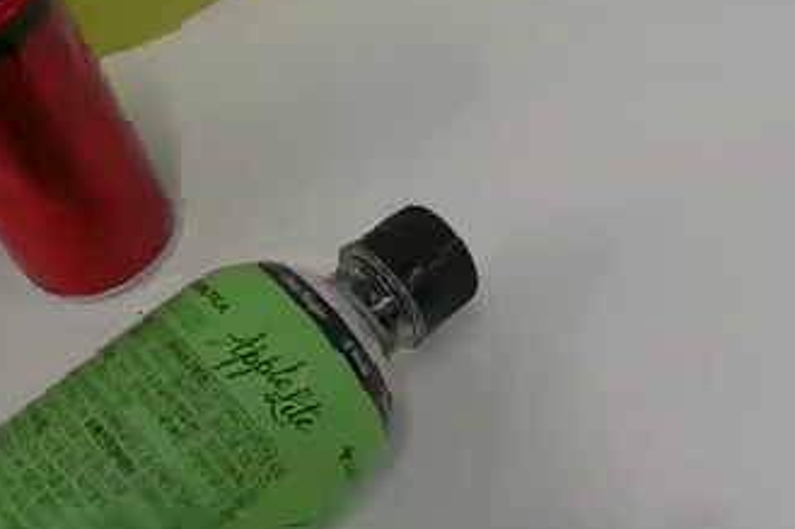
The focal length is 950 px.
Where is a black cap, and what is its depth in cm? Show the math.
Location: (433, 264)
Edges: (382, 222), (463, 305)
Apparent size = sqrt((463 - 382)^2 + (305 - 222)^2) = 116 px
Physical size ≈ 3.0 cm
Distance = focal length * physical size / apparent size = 950 * 3.0 / 116 = 24.6 cm
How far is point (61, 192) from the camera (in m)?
0.26
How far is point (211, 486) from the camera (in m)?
0.20
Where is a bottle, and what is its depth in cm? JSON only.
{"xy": [172, 474], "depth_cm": 19.4}
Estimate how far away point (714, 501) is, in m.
0.24
